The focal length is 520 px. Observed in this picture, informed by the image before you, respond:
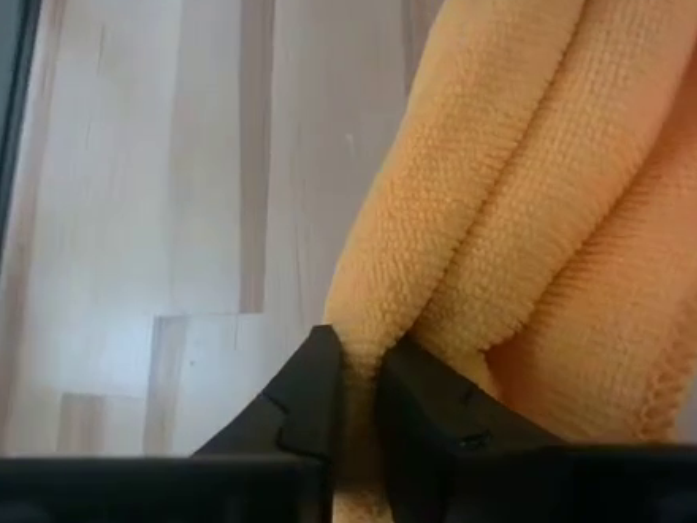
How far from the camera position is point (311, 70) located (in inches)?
5.77

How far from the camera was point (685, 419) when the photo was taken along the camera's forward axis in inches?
3.73

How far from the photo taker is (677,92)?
10.0 centimetres

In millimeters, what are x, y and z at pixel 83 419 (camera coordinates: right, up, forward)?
(-91, -54, 166)

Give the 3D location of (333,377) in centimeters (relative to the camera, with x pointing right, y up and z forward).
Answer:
(-0.3, -1.8, 8.1)

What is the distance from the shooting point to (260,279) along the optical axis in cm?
14.2

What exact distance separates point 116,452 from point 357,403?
4.13 inches

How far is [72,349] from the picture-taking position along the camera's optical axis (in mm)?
174

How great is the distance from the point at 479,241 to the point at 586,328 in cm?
2.4

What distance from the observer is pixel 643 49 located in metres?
0.094

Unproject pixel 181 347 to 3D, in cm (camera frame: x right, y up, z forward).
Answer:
(-5.1, -2.6, 15.1)

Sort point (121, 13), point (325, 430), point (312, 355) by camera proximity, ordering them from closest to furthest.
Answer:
point (325, 430), point (312, 355), point (121, 13)

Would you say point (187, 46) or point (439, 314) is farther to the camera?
point (187, 46)

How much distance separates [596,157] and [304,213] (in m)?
0.072

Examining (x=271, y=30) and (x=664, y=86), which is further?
(x=271, y=30)

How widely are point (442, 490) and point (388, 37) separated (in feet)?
0.370

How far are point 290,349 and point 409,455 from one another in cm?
6.1

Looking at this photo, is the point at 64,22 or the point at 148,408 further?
the point at 64,22

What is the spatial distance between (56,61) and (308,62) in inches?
5.42

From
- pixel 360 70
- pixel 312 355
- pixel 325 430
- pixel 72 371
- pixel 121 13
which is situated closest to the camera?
pixel 325 430

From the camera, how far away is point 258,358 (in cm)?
13.8

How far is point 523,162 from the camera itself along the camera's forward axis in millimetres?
96

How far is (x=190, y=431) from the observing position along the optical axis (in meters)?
0.144
